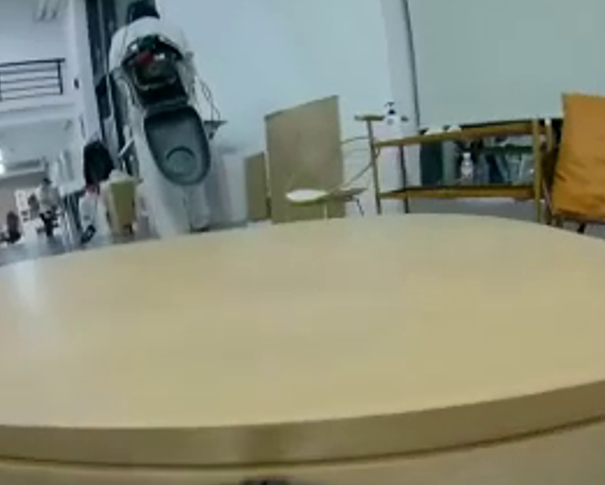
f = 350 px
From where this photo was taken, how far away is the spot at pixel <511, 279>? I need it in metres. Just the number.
0.199

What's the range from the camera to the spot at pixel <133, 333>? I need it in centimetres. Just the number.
16.7

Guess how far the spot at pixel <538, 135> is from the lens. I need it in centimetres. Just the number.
104.4

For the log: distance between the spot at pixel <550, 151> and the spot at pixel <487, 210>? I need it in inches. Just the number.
16.1

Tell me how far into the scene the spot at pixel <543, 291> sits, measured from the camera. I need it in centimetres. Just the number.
17.5

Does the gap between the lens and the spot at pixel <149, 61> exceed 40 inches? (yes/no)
yes

